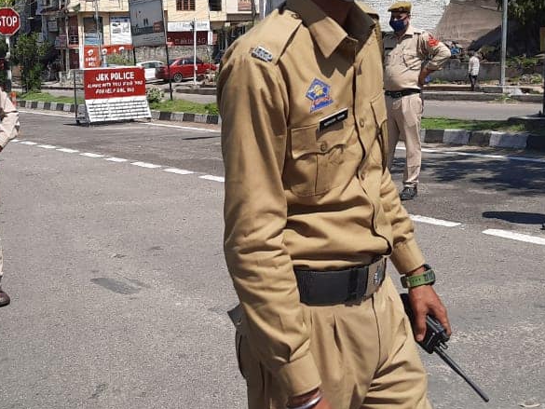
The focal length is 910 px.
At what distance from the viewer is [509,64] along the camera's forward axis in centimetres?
3667

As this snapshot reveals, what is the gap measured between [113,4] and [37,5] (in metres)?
10.7

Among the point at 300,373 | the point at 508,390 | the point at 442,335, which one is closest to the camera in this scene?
the point at 300,373

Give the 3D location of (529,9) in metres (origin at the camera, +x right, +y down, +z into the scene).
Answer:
(10.98, -8.34, 38.80)

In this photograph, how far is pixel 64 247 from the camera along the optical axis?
7.85 metres

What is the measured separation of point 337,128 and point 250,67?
28 centimetres

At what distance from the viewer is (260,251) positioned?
1964 millimetres

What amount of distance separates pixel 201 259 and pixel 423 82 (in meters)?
3.44

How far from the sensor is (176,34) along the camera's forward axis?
5809 cm

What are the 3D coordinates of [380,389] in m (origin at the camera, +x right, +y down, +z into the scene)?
(0.25, 0.43, 2.17)

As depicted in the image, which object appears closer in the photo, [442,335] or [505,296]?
[442,335]

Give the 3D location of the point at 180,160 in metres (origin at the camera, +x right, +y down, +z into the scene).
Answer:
(-1.39, -0.66, 13.58)

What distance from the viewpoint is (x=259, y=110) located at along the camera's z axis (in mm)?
1965

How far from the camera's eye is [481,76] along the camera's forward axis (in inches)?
1417

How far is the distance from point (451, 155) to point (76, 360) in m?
9.04

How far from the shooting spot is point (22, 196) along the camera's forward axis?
10.8 m

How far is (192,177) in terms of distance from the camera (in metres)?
11.7

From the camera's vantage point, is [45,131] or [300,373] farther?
[45,131]

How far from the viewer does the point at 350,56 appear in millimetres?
2157

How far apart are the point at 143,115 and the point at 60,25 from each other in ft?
155

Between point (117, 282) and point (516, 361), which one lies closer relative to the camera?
point (516, 361)

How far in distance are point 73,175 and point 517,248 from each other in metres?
7.12

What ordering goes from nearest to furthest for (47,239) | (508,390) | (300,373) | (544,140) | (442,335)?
(300,373) → (442,335) → (508,390) → (47,239) → (544,140)
